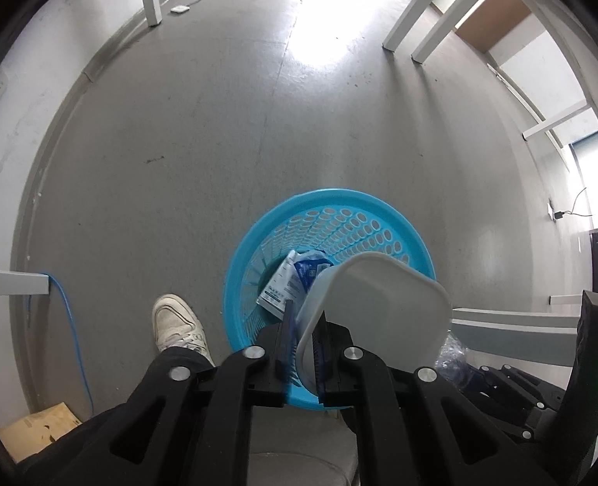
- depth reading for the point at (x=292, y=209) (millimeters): 267
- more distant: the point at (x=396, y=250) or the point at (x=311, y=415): point at (x=311, y=415)
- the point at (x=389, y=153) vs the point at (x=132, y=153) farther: point at (x=389, y=153)
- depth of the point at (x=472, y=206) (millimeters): 661
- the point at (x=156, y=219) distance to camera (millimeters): 462
